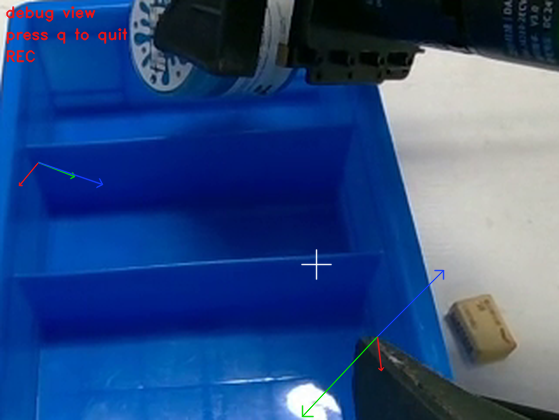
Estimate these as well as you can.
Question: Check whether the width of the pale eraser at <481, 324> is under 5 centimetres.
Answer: Yes

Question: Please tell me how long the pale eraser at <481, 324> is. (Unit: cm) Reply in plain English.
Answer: I'd say 3.6 centimetres.

